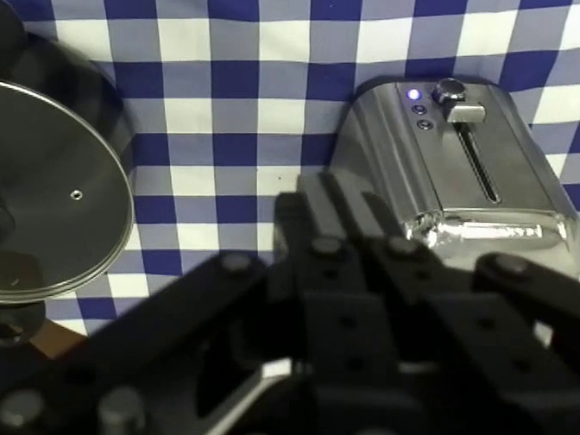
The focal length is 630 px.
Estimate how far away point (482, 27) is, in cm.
54.5
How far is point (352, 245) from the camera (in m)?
0.133
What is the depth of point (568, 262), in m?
0.434
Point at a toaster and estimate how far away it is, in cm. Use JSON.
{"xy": [438, 151], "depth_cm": 49.2}
